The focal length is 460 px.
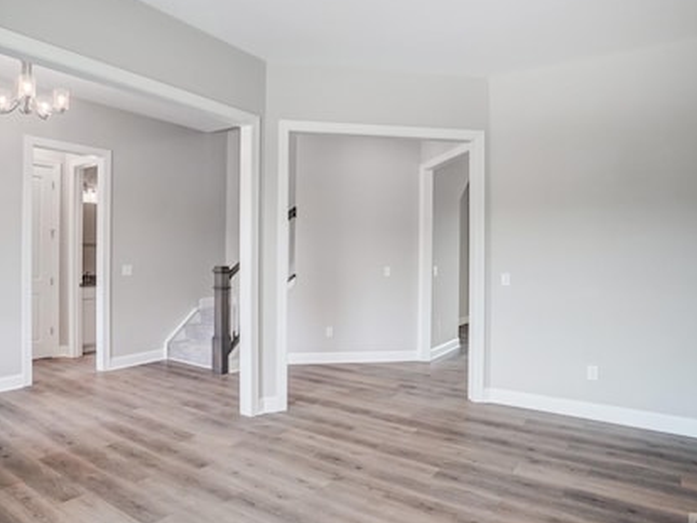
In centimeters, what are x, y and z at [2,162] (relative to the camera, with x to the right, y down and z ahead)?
(-333, -95, 421)

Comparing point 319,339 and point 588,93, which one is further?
point 319,339

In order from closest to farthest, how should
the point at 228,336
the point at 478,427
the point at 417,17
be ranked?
the point at 417,17 < the point at 478,427 < the point at 228,336

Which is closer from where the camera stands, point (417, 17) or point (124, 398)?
point (417, 17)

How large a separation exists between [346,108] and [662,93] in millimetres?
2382

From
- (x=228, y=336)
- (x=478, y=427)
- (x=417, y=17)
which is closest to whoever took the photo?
(x=417, y=17)

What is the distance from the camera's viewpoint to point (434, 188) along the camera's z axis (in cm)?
600

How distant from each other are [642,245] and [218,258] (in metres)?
4.95

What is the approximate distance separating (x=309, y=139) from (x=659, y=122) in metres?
3.54

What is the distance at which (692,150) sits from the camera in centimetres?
348

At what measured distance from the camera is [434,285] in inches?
237

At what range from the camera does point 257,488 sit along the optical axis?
2.62 m

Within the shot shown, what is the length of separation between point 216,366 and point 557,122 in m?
4.17

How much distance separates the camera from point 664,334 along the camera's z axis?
361 centimetres

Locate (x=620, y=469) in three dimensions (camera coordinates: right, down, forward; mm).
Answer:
(1666, 1284, 2981)

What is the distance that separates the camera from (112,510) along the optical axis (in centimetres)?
234

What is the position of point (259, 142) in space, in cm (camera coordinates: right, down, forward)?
(-75, -99, 377)

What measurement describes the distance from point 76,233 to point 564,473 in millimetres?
5701

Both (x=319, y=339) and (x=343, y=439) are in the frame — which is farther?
(x=319, y=339)

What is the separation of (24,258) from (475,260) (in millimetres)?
4337

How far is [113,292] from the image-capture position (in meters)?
5.15

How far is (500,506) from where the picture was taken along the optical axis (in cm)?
250

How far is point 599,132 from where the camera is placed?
3.80 metres
